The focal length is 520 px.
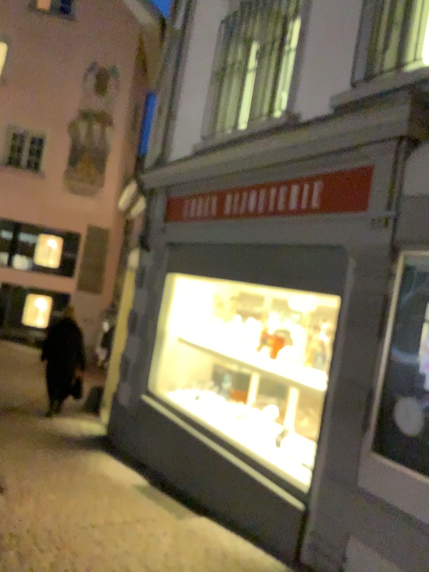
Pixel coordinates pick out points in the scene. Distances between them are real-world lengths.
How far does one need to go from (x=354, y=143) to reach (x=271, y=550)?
2.62 meters

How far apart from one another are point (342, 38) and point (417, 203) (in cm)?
150

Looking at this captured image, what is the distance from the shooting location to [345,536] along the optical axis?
2886mm

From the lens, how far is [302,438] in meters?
4.15

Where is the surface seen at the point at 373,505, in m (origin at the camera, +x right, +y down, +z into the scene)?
(0.85, 1.17, 2.75)

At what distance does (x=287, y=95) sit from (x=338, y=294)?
1.66 m

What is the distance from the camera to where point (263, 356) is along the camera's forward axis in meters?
4.89

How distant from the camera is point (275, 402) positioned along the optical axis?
14.9 ft

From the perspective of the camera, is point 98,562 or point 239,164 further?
point 239,164

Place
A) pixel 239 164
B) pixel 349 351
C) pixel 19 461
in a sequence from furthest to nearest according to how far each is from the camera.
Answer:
pixel 19 461 → pixel 239 164 → pixel 349 351

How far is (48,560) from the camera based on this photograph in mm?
2824

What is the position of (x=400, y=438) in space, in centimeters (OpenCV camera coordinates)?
(98, 80, 273)

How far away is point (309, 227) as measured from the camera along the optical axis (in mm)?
3573

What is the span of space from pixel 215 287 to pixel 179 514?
6.16 ft

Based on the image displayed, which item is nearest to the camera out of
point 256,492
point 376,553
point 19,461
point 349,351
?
point 376,553

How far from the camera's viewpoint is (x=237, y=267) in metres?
4.36

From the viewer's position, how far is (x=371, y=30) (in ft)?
11.1

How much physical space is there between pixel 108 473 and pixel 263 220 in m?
2.66

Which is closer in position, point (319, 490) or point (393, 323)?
point (393, 323)

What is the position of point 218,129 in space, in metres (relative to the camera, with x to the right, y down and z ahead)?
(0.03, -1.40, 4.62)

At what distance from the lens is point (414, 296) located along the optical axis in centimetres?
277

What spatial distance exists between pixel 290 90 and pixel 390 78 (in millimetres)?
1156

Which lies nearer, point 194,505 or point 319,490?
point 319,490
